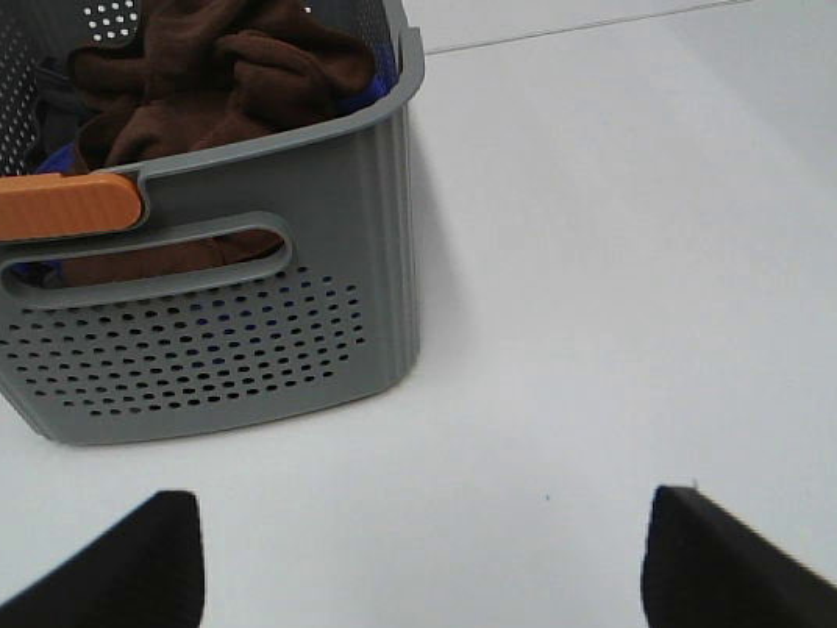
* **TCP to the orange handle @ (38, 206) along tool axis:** 18.5 cm
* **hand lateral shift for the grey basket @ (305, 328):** Left: 5.4 cm
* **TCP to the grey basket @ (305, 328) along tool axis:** 25.6 cm
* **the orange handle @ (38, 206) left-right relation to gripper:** Left
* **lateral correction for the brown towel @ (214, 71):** Left
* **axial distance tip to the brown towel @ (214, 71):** 37.7 cm
